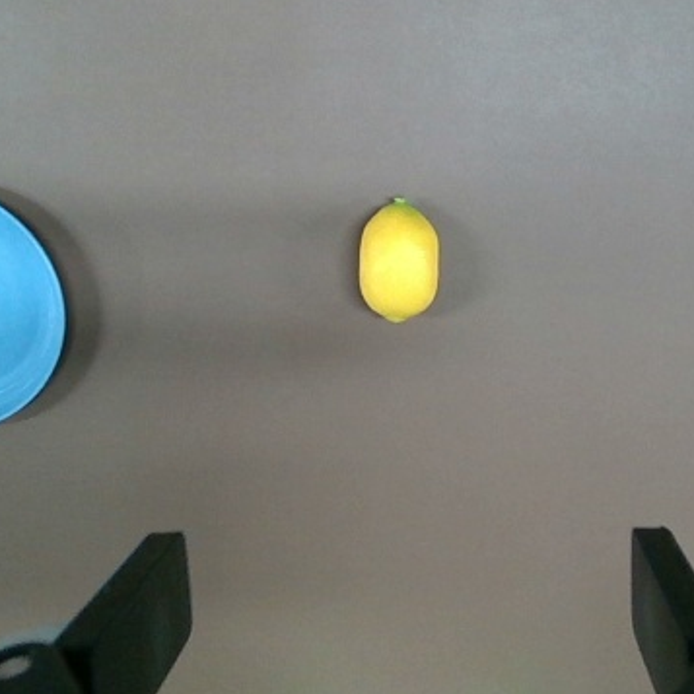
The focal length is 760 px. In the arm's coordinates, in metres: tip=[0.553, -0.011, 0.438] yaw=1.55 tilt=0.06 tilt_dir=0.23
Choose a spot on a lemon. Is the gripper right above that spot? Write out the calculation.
Lemon: pixel (399, 261)
Spot straight below the gripper: (432, 253)
Error right in the picture ≈ -0.024 m
Error up in the picture ≈ -0.003 m
Picture right, in the arm's axes = (cos(yaw), sin(yaw)) = (cos(1.55), sin(1.55)) = (0.021, 1.000)
Picture up, in the arm's axes = (-sin(yaw), cos(yaw)) = (-1.000, 0.021)
Move = error right × picture right + error up × picture up = -0.024 × (0.021, 1.000) + (-0.003) × (-1.000, 0.021) = (0.002, -0.024) m
Target = tip + move = (0.553, -0.011) + (0.002, -0.024) = (0.555, -0.035) m
Distance to move = √(0.002² + (-0.024)²) = 0.024 m
Lined up (within 0.02 m)? 0.024 ≥ 0.02, so no
